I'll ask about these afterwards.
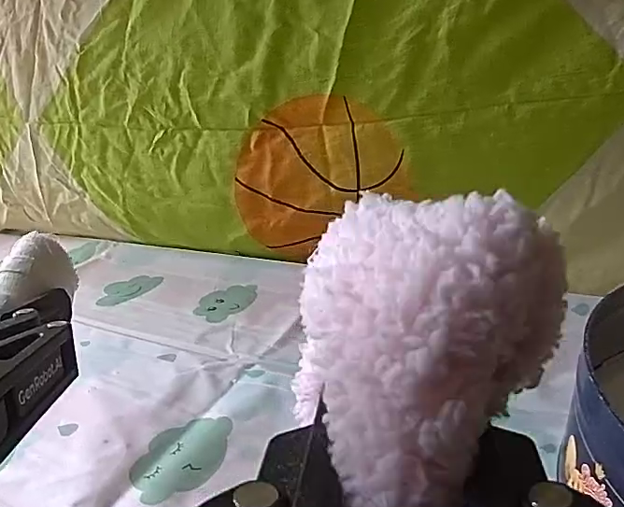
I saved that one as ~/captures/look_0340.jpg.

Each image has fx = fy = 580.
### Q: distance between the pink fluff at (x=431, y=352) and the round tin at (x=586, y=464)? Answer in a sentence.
That's roughly 14.6cm.

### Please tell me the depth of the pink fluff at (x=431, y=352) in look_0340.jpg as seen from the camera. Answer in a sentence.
The pink fluff at (x=431, y=352) in look_0340.jpg sits about 8.9cm away.

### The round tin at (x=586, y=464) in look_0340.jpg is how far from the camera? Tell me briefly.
Around 18.9cm.

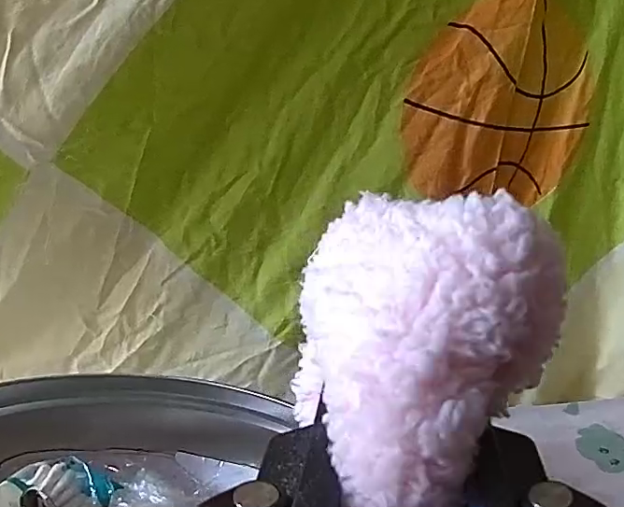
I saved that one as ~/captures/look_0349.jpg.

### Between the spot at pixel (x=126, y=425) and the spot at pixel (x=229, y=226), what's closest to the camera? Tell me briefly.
the spot at pixel (x=126, y=425)

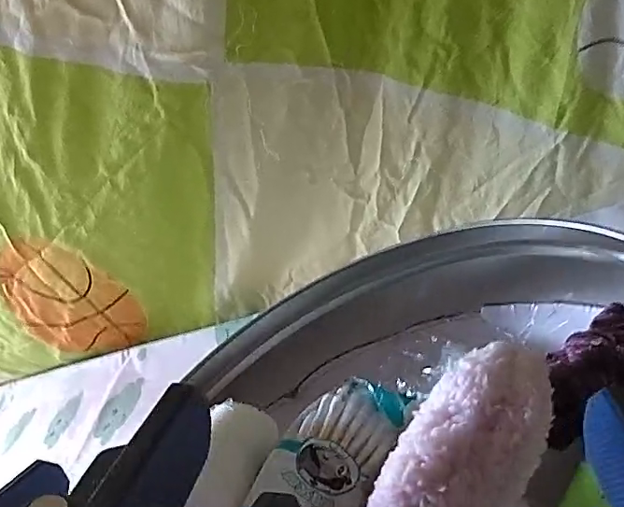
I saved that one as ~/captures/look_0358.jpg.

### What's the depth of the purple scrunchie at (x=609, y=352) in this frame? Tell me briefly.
16.3cm or so.

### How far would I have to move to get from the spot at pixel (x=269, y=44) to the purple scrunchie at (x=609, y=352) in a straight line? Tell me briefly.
Approximately 23.0cm.

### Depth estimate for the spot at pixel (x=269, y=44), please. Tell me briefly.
Around 29.7cm.

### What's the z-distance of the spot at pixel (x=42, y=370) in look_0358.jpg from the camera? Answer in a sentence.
The depth is 56.8cm.

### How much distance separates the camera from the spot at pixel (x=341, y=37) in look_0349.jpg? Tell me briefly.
About 34.3cm from the camera.

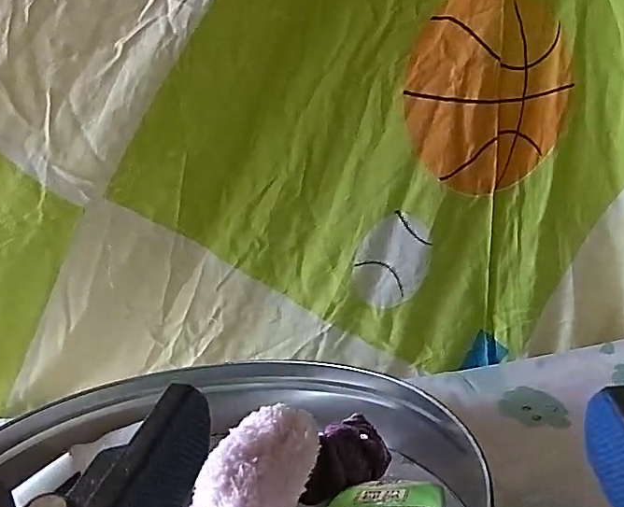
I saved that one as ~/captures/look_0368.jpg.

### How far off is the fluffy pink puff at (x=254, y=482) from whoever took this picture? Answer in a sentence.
It's about 20.3cm away.

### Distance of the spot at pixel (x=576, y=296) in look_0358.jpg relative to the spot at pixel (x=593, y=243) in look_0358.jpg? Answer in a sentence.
It's about 3.8cm.

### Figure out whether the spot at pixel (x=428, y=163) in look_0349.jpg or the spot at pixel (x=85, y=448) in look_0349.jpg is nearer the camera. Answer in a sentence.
The nearer one is the spot at pixel (x=85, y=448) in look_0349.jpg.

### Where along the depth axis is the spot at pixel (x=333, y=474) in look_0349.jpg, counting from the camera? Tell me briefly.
Looks like 8.9cm.

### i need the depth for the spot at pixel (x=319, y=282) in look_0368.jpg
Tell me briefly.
About 42.5cm from the camera.

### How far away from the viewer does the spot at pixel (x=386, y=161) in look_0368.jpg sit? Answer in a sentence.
That's 40.5cm.

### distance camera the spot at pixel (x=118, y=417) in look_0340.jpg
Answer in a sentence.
The depth is 30.4cm.

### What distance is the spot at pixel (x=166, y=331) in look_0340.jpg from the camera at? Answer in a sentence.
Its depth is about 40.7cm.

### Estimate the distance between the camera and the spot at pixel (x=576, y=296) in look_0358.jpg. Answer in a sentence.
The spot at pixel (x=576, y=296) in look_0358.jpg sits about 23.1cm away.

